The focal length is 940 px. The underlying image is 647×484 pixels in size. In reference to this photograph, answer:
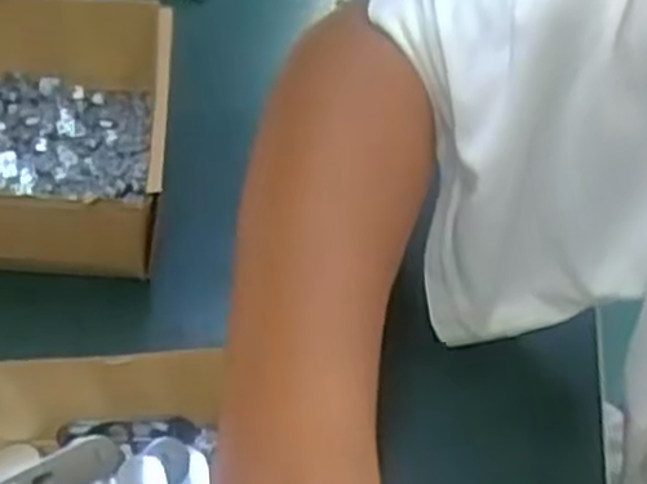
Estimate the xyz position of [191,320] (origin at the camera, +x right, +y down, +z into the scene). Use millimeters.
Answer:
(-60, 36, 420)

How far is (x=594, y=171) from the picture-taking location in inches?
13.18

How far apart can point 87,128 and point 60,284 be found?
0.093 m

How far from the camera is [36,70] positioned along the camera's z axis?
0.476m

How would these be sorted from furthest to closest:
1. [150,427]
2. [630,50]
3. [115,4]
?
1. [115,4]
2. [150,427]
3. [630,50]

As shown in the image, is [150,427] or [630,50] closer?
[630,50]

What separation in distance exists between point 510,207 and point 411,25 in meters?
0.075

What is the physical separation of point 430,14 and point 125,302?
6.93 inches

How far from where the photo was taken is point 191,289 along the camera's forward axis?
42.0 cm

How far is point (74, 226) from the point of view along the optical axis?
369 millimetres

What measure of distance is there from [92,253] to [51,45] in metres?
0.140

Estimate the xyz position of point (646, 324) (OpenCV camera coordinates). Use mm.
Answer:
(114, 30, 356)

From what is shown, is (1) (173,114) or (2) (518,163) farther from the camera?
(1) (173,114)

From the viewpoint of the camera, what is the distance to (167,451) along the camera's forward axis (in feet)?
1.087

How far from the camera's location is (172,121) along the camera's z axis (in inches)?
18.26

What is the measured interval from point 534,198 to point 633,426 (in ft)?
0.368

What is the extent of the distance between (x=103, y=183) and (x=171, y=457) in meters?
0.156

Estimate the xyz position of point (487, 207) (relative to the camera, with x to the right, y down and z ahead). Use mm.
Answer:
(57, -12, 345)

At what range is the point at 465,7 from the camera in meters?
0.341

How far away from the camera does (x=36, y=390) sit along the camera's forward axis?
31.8cm

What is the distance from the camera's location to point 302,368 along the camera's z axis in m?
0.268

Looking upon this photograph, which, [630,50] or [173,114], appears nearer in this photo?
[630,50]

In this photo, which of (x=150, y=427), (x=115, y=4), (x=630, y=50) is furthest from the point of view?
(x=115, y=4)
